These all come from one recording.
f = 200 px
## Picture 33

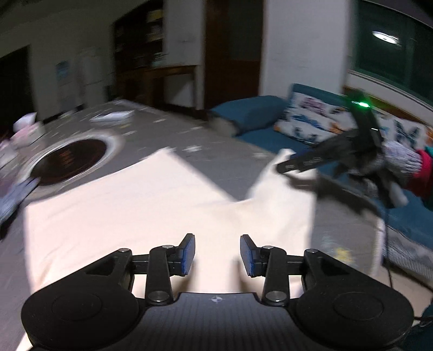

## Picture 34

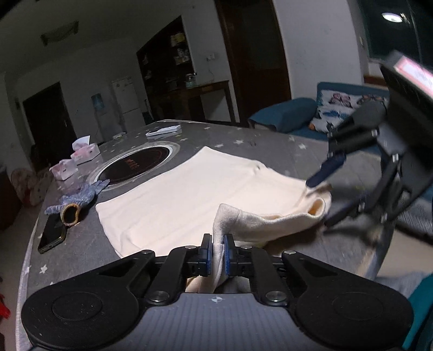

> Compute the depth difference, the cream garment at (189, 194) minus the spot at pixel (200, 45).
-2.10 metres.
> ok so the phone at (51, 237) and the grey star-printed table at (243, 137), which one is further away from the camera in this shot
The grey star-printed table.
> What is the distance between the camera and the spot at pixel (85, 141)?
0.74 metres.
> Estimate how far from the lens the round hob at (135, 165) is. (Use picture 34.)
0.55 metres.
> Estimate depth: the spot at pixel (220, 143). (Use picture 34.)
0.53 metres.
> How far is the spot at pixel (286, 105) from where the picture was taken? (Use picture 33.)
1.47 metres.
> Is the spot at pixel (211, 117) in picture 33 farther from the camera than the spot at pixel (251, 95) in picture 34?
No.
